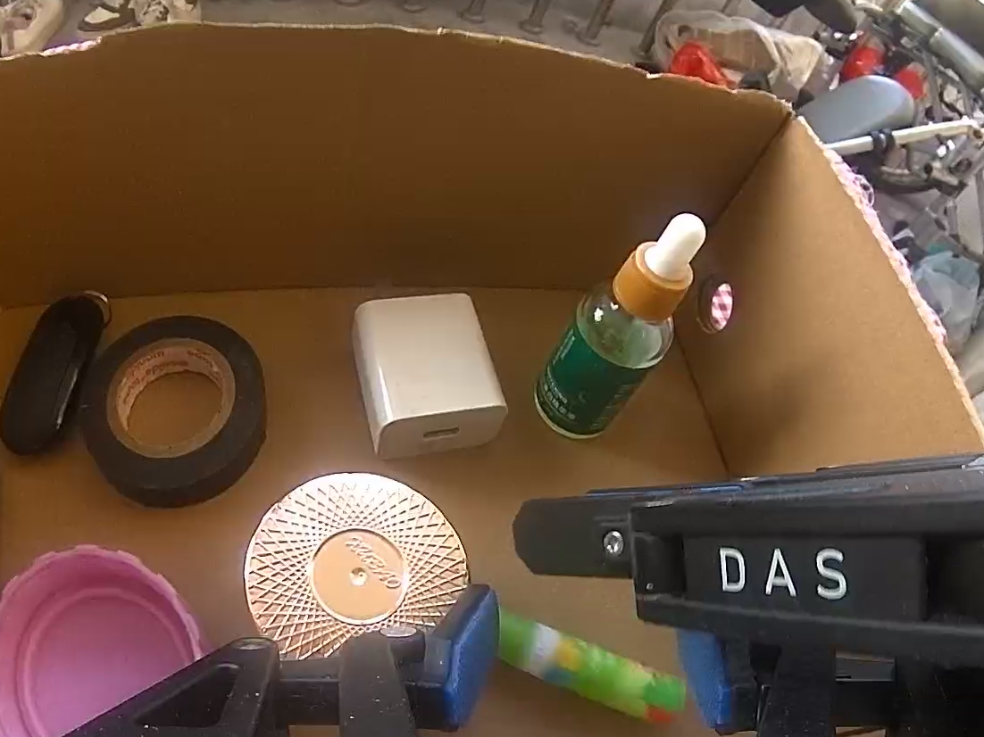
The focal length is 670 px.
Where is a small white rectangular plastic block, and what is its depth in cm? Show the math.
Position in the image: (420, 351)
Edges: (412, 296), (445, 450)
Apparent size = sqrt((445 - 412)^2 + (450 - 296)^2) = 157 px
Physical size ≈ 5.7 cm
Depth = focal length * physical size / apparent size = 670 * 5.7 / 157 = 24.3 cm
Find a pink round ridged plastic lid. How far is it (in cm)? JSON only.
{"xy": [87, 625], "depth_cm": 14.6}
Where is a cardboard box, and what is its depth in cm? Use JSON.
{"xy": [252, 178], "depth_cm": 19.8}
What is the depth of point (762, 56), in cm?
121.5
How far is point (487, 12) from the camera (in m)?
1.260
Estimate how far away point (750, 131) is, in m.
0.242
